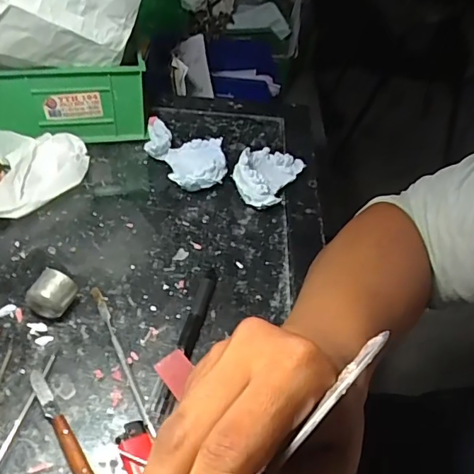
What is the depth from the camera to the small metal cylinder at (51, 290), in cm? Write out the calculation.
Edges: (67, 275), (36, 314)
Physical size across the view ≈ 3.9 cm
Apparent size = √((67 - 36)² + (314 - 275)²) = 50 px
Focal length ≈ 500 px
Depth = focal length × physical size / apparent size = 500 × 3.9 / 50 = 39.0 cm
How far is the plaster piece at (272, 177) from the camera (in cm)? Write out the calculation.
Edges: (278, 151), (251, 206)
Physical size across the view ≈ 6.1 cm
Apparent size = √((278 - 251)² + (206 - 151)²) = 61 px
Depth = focal length × physical size / apparent size = 500 × 6.1 / 61 = 50.0 cm
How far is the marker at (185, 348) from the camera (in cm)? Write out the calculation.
Edges: (212, 268), (154, 425)
Physical size across the view ≈ 12.7 cm
Apparent size = √((212 - 154)² + (425 - 268)²) = 167 px
Depth = focal length × physical size / apparent size = 500 × 12.7 / 167 = 38.0 cm
